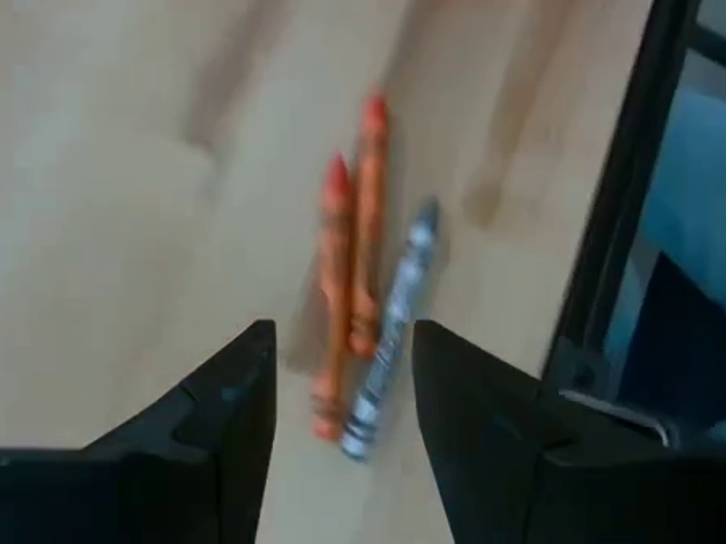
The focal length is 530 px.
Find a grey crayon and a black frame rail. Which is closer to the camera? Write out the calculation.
Grey crayon: at (393, 325), depth ≈ 17.5 cm
Black frame rail: at (624, 171), depth ≈ 20.5 cm
Compare the depths: 17.5 < 20.5
Answer: grey crayon
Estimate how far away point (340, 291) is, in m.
0.172
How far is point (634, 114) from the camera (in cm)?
20.7
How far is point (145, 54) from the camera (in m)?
0.167
